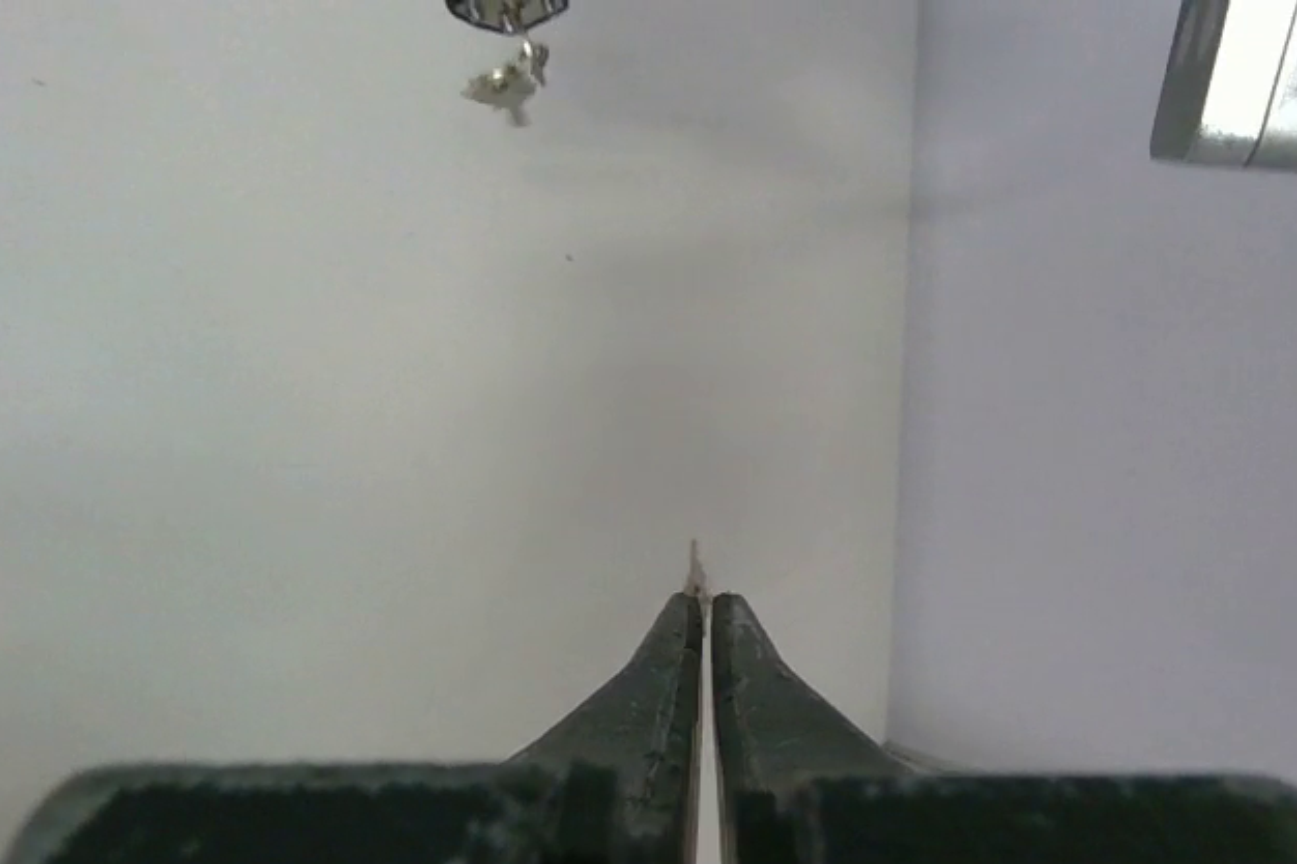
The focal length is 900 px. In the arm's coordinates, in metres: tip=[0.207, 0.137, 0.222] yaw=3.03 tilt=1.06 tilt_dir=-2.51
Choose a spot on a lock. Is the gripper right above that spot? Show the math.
Lock: pixel (1271, 73)
Spot straight below the gripper: (157, 453)
Offset right in the image: about 0.065 m
Offset up in the image: about 0.084 m
Image right, in the arm's axes = (cos(yaw), sin(yaw)) = (cos(3.03), sin(3.03)) = (-0.994, 0.111)
Image up, in the arm's axes = (-sin(yaw), cos(yaw)) = (-0.111, -0.994)
Move = offset right * image right + offset up * image up = 0.065 * (-0.994, 0.111) + 0.084 * (-0.111, -0.994) = (-0.074, -0.076) m
Goal = tip + move = (0.207, 0.137) + (-0.074, -0.076) = (0.133, 0.061) m
Distance to move = sqrt((-0.074)^2 + (-0.076)^2) = 0.106 m
Lined up (within 0.02 m)? 0.106 >= 0.02, so no
